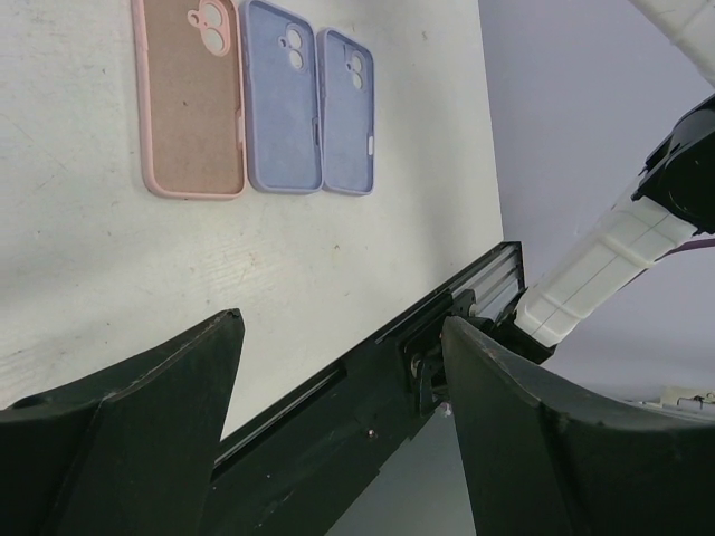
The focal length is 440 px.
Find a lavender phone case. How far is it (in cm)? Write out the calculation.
Pixel: (346, 69)
Endpoints: (344, 36), (351, 194)
Apparent size = sqrt((351 - 344)^2 + (194 - 36)^2) = 158 px
True size ≈ 15.3 cm
Depth = focal length * true size / apparent size = 440 * 15.3 / 158 = 42.6 cm
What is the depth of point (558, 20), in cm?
64.8
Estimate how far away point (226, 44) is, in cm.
32.9
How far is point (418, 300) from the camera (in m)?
0.55
